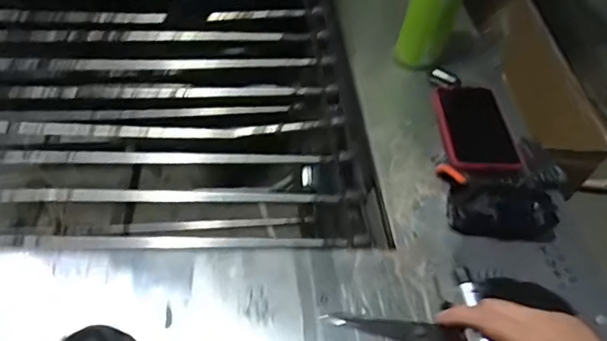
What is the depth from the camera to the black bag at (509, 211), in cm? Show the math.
Edge pixels: (446, 207), (559, 217)
Physical size parallel to the image plane ~ 12.4 cm
Apparent size = sqrt((559 - 446)**2 + (217 - 207)**2) = 113 px
Focal length ~ 490 px
Distance from the camera = focal length * physical size / apparent size = 490 * 12.4 / 113 = 53.8 cm
